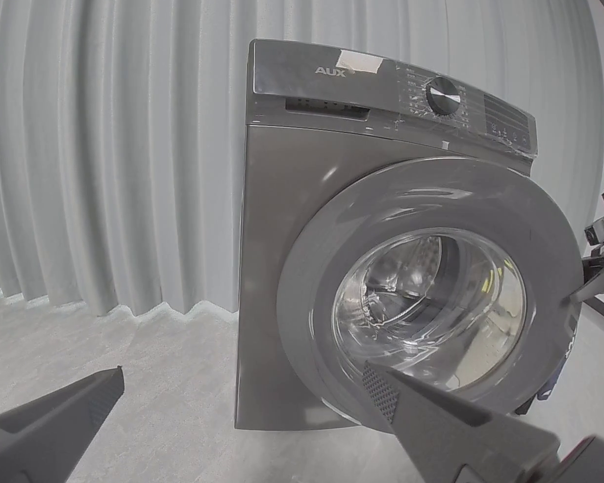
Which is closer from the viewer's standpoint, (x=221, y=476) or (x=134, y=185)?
(x=221, y=476)

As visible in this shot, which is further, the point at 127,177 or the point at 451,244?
the point at 127,177

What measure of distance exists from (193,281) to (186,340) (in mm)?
237

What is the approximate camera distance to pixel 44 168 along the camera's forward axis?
0.615m

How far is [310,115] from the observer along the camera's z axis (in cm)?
33.3

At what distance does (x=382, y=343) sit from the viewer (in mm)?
521

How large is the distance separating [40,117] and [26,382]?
946 millimetres

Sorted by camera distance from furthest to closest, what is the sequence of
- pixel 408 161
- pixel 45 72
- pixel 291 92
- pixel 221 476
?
pixel 45 72 > pixel 221 476 > pixel 408 161 > pixel 291 92

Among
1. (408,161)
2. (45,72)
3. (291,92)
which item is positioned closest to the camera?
(291,92)

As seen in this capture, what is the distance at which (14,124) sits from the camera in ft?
1.674

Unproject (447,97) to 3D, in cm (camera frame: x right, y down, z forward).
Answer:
(23.3, -21.4, 35.0)

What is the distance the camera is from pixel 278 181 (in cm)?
35.8

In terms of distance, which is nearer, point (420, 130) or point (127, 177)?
point (420, 130)

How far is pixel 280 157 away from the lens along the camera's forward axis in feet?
1.136

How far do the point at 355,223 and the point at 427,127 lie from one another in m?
0.189

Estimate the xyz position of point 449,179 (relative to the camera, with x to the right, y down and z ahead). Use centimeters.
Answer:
(22.9, -9.2, 37.6)

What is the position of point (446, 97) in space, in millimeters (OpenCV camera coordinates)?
(231, -214, 349)

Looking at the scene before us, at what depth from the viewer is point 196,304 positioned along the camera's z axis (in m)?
1.008

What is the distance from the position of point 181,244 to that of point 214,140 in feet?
1.288

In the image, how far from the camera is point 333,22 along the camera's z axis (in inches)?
28.89

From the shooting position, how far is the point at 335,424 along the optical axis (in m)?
0.603

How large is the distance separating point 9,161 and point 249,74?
3.494 feet

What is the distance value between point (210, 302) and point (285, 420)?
0.599 m
